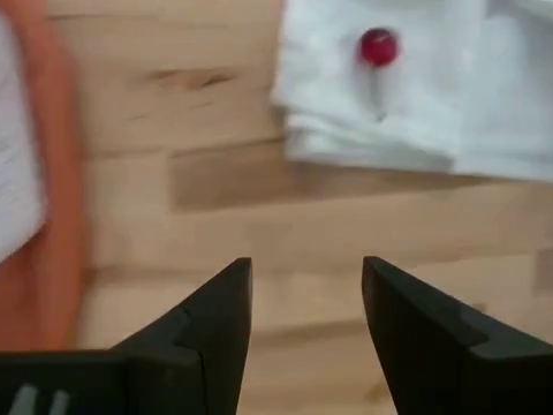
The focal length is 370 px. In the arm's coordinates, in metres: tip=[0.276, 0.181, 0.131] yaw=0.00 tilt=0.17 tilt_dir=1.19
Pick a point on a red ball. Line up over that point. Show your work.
Red ball: pixel (378, 40)
Going straight down, the gripper lands at: (279, 193)
Error right in the picture ~ 0.055 m
Error up in the picture ~ 0.092 m
Picture right, in the arm's axes = (cos(yaw), sin(yaw)) = (cos(0.00), sin(0.00)) = (1.000, 0.000)
Picture up, in the arm's axes = (-sin(yaw), cos(yaw)) = (0.000, 1.000)
Move = error right * picture right + error up * picture up = 0.055 * (1.000, 0.000) + 0.092 * (0.000, 1.000) = (0.055, 0.092) m
New position = tip + move = (0.276, 0.181) + (0.055, 0.092) = (0.331, 0.273) m
Distance to move = sqrt(0.055**2 + 0.092**2) = 0.107 m
Lined up already (within 0.02 m)? 0.107 >= 0.02, so no
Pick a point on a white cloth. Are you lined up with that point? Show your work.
White cloth: pixel (508, 81)
Going straight down, the gripper lands at: (279, 193)
Error right in the picture ~ 0.156 m
Error up in the picture ~ 0.075 m
Picture right, in the arm's axes = (cos(yaw), sin(yaw)) = (cos(0.00), sin(0.00)) = (1.000, 0.000)
Picture up, in the arm's axes = (-sin(yaw), cos(yaw)) = (0.000, 1.000)
Move = error right * picture right + error up * picture up = 0.156 * (1.000, 0.000) + 0.075 * (0.000, 1.000) = (0.156, 0.075) m
New position = tip + move = (0.276, 0.181) + (0.156, 0.075) = (0.432, 0.256) m
Distance to move = sqrt(0.156**2 + 0.075**2) = 0.173 m
Lined up (within 0.02 m)? 0.173 >= 0.02, so no
